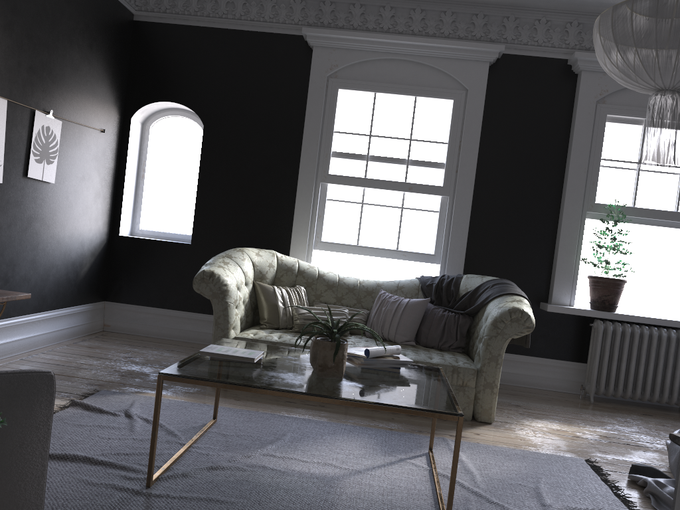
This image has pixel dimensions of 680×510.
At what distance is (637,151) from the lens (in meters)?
6.02

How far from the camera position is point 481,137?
623cm

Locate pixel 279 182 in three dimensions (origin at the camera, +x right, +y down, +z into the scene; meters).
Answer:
(-0.66, -0.92, 6.42)

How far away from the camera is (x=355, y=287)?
5.74 meters

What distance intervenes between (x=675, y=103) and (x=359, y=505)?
2540 mm

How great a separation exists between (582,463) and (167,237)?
4.95 metres

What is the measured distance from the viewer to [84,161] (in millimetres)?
5853

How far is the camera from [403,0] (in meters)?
6.15

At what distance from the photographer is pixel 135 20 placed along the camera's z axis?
650 centimetres

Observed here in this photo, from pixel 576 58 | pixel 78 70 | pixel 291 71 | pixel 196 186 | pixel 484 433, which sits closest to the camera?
pixel 484 433

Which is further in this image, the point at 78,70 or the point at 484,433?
the point at 78,70

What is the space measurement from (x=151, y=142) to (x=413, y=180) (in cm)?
310

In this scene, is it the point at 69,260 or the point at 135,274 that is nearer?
the point at 69,260

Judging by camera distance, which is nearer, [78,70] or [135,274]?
[78,70]

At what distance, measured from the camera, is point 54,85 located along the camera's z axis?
17.1 feet

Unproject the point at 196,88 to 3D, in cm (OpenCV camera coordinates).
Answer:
(-157, -196, 647)

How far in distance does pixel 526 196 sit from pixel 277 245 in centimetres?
271

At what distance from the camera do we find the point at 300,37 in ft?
20.9

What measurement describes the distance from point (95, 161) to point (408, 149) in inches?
128

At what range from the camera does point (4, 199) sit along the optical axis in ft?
15.5

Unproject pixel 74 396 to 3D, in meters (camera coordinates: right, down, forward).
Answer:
(-1.86, 0.91, 4.12)

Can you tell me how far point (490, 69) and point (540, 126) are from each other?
0.80 meters

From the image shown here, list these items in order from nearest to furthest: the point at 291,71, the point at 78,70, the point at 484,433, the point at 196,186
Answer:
1. the point at 484,433
2. the point at 78,70
3. the point at 291,71
4. the point at 196,186
